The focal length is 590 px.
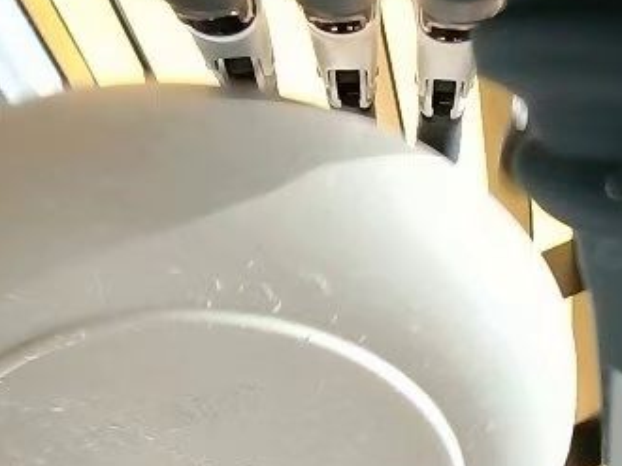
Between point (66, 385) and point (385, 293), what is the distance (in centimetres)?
6.5

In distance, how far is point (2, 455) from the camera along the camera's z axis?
0.429 feet

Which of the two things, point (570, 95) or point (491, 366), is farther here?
point (491, 366)

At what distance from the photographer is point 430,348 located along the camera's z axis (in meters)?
0.115

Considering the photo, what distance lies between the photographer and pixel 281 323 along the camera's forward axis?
113mm

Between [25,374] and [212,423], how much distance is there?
3.6 cm

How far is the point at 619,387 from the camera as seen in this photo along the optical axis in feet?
0.246

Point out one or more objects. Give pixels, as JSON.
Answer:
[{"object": "plate", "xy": [189, 397]}]

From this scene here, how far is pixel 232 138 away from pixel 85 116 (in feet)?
0.082

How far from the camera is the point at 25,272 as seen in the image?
11.2 cm

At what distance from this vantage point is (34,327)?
0.115m

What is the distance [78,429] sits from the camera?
0.128 meters

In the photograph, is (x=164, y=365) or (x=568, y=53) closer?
(x=568, y=53)

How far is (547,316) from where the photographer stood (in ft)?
0.413

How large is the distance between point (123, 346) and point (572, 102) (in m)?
0.092

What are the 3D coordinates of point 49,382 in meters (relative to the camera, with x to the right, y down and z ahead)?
(-0.050, 0.029, 0.122)

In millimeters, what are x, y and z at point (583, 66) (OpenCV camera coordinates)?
(26, -16, 55)
